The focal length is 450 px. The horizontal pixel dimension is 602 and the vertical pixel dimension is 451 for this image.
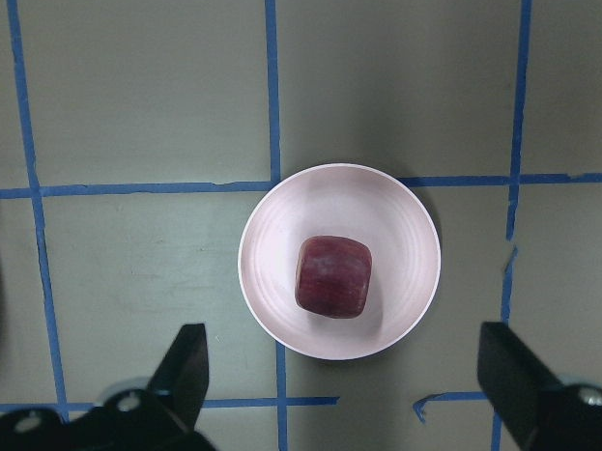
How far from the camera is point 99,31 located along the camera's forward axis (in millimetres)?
419

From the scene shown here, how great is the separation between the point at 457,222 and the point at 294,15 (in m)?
0.254

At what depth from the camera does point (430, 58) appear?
423 mm

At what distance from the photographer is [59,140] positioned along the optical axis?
43.8cm

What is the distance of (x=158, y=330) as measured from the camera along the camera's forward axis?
475 mm

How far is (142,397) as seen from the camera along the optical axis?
0.339ft

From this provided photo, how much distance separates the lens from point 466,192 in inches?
17.60

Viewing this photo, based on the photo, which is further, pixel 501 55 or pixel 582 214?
pixel 582 214

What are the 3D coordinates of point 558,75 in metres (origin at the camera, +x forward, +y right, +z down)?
(0.426, 0.246, -0.143)

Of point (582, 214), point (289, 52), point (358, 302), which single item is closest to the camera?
point (358, 302)

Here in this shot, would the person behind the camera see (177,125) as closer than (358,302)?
No

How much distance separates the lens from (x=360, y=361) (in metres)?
0.482

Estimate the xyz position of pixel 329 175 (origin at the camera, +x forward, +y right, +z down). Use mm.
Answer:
(427, 27, -47)

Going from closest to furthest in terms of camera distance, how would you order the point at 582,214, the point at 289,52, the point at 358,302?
the point at 358,302 < the point at 289,52 < the point at 582,214

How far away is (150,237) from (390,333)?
0.853 ft

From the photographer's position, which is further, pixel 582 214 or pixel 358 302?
pixel 582 214

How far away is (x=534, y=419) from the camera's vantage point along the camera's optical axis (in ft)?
0.351

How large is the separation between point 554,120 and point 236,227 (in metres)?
0.328

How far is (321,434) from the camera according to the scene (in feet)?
1.640

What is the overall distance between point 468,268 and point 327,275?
169mm

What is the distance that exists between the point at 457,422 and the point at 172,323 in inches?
12.96

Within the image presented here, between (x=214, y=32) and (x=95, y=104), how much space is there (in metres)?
0.132

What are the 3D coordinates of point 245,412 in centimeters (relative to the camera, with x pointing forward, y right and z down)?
(49.5, -6.0, 20.5)
